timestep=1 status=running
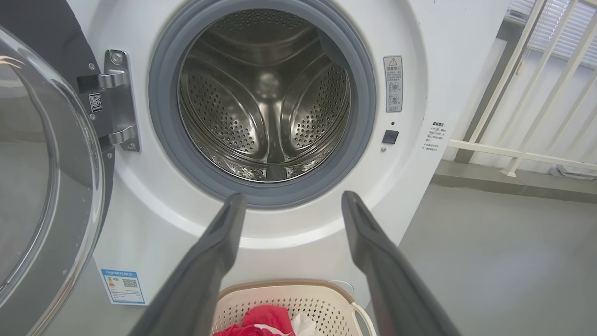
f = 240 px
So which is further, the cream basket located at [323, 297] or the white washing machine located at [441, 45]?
cream basket
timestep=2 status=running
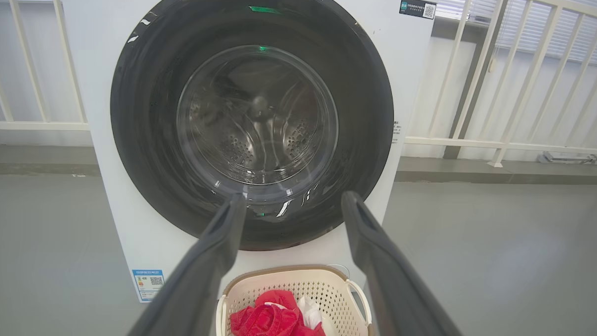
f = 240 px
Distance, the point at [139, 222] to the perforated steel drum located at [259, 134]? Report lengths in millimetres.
313
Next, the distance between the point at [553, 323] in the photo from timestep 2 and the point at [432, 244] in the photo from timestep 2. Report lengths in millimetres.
393
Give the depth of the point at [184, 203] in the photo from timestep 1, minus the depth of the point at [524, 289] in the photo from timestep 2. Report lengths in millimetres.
-333
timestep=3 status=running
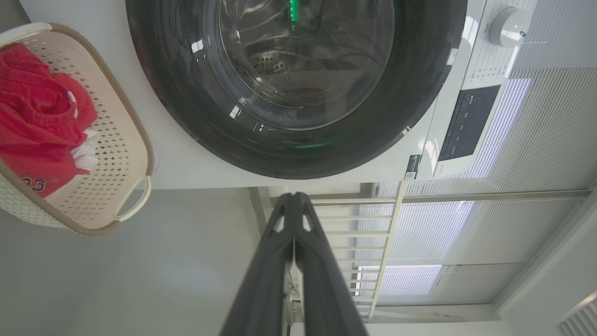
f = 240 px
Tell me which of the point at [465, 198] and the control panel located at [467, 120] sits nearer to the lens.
control panel located at [467, 120]
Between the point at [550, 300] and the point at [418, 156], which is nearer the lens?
point at [418, 156]
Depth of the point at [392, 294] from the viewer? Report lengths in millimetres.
2697
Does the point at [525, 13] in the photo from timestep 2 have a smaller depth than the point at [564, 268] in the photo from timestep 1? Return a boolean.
False
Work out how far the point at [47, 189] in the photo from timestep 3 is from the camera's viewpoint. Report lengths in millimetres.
369
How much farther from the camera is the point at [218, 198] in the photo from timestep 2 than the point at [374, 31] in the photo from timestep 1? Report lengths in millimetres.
163
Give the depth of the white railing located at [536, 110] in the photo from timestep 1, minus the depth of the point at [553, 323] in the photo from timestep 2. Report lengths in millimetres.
831
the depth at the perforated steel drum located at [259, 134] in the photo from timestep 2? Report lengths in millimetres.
506
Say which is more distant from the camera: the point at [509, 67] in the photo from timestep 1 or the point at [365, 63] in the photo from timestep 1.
point at [509, 67] in the photo from timestep 1
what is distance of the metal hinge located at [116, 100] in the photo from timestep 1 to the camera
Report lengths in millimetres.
317
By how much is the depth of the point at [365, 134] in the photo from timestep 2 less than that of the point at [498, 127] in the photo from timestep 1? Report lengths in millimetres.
1130
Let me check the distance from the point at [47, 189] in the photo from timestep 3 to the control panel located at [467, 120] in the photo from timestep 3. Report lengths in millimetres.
754
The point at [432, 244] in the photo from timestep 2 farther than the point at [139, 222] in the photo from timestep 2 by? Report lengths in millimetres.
451
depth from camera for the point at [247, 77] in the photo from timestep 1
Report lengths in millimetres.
674
